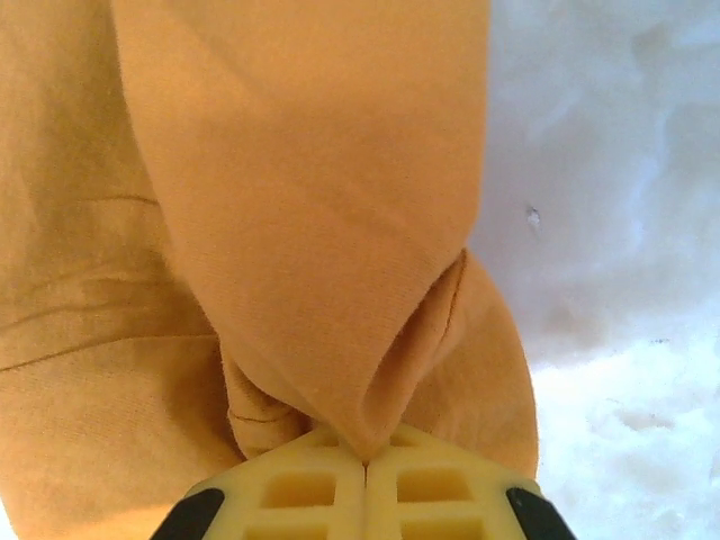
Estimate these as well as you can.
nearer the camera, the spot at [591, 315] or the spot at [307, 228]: The spot at [307, 228]
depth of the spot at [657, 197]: 13 centimeters
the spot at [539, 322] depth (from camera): 13 centimeters
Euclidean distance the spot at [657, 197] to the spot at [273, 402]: 13 centimeters
